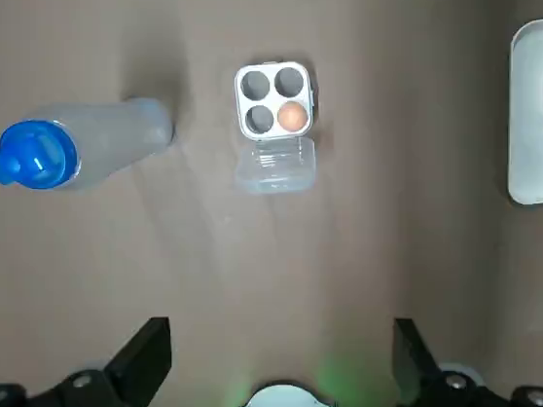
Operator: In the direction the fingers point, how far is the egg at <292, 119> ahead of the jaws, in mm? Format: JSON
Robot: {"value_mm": 381}
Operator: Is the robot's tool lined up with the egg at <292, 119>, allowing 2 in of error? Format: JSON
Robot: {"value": false}
